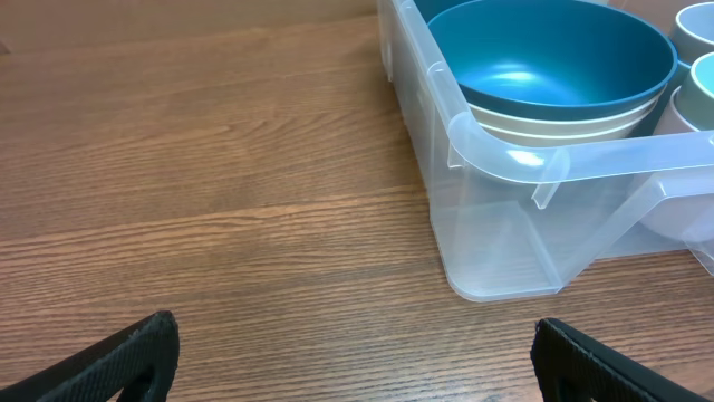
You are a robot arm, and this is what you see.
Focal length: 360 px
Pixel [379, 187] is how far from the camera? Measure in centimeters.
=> Roughly 30.6 cm from the viewpoint.
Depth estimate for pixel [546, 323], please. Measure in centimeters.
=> 9.0 cm, roughly.
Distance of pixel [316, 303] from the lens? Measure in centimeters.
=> Close to 23.8 cm.
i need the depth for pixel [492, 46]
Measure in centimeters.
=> Roughly 33.1 cm from the viewpoint.
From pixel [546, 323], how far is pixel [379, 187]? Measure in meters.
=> Somewhere around 0.222 m.
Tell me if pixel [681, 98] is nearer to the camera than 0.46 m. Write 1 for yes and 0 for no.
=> 1
